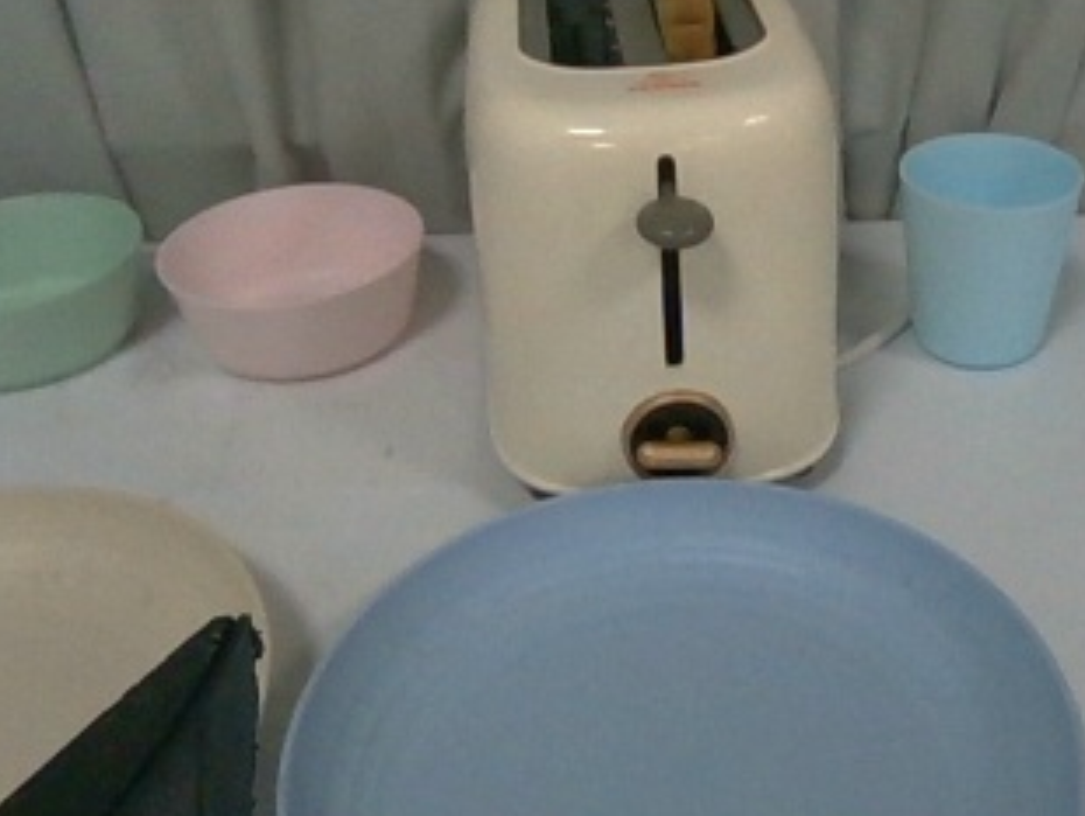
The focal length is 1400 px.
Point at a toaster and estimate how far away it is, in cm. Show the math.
Position in the image: (652, 197)
Edges: (474, 222), (838, 199)
Apparent span = sqrt((838 - 474)^2 + (222 - 199)^2) = 365 px
Real span: about 12.3 cm
Depth = focal length * real span / apparent span = 1400 * 12.3 / 365 = 47.2 cm
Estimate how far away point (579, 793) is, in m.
0.40
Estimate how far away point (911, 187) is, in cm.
57.0
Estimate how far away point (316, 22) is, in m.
0.64
